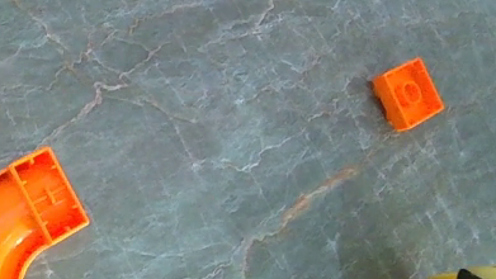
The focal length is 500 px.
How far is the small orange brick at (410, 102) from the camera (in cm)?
27.0
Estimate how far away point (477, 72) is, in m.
0.315
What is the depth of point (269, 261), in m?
0.223
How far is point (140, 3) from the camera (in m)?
0.229
